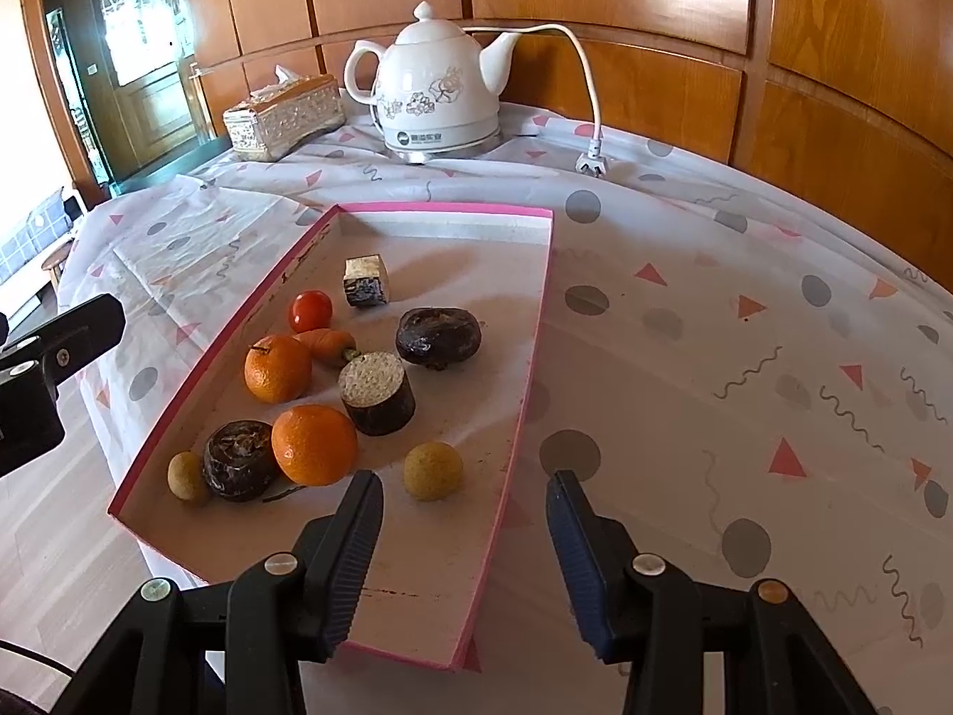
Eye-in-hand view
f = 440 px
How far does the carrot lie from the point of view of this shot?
The camera is 244 mm from the carrot.
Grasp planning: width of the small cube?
It measures about 29 mm.
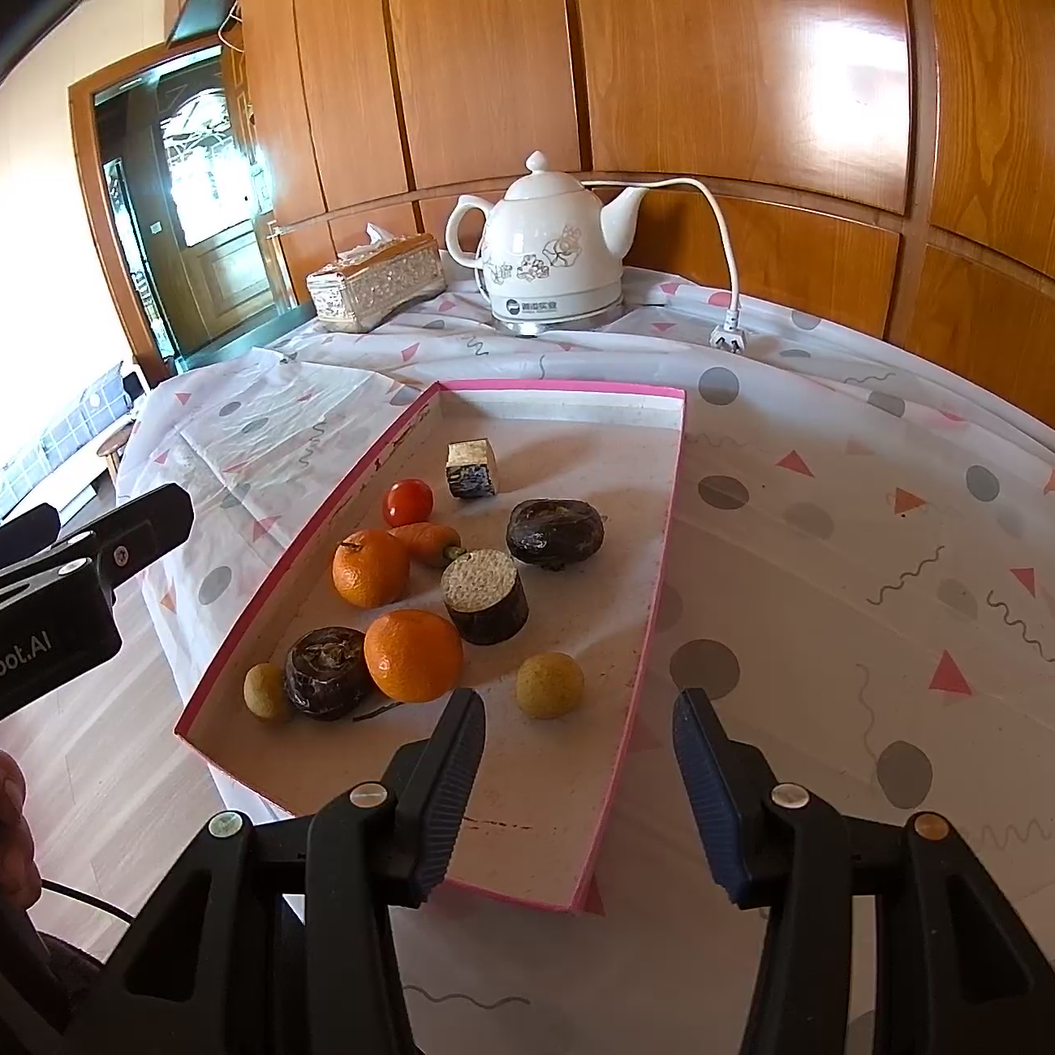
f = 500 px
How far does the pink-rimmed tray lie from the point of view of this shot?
The camera is 321 mm from the pink-rimmed tray.
